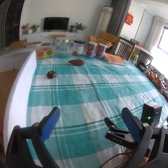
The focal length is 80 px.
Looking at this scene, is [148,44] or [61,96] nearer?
[61,96]

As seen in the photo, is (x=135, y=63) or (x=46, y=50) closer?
(x=46, y=50)

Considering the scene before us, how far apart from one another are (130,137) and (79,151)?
0.135m

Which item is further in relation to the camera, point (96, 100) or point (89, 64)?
point (89, 64)

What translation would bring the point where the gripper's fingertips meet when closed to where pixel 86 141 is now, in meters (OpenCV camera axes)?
(-0.007, 0.126, 0.054)

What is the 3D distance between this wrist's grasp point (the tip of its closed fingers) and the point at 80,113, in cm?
13.9

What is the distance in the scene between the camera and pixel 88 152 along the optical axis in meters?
0.158

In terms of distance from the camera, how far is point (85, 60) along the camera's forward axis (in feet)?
1.801

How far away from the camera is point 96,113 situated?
0.263 metres

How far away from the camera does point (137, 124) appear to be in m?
0.063

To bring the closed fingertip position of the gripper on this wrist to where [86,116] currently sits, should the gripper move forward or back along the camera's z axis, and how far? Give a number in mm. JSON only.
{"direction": "forward", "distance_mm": 117}

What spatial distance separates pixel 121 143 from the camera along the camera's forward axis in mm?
123

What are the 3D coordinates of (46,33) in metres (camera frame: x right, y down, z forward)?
(-1.263, -1.662, 2.023)

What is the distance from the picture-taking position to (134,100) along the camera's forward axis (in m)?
0.343

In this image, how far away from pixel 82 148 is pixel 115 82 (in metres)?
0.369

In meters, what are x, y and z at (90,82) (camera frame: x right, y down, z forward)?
(0.033, -0.005, 0.377)

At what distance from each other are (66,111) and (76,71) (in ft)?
0.780

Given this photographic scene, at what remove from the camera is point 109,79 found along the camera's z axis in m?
0.429

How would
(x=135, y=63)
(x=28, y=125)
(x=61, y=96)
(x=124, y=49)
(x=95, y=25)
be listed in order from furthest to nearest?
(x=95, y=25), (x=124, y=49), (x=135, y=63), (x=61, y=96), (x=28, y=125)

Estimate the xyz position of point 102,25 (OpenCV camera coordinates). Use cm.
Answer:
(60.1, -200.5, 214.1)

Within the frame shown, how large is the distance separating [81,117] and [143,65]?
1.101 meters

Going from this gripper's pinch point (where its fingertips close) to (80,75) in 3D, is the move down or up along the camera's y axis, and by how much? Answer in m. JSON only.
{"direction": "up", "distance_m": 0.082}

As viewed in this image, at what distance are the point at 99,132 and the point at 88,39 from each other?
2.104 metres

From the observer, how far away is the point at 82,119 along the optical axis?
0.781 feet

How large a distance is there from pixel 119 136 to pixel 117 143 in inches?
0.71

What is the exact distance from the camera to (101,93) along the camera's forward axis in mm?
339

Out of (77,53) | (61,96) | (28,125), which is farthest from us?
(77,53)
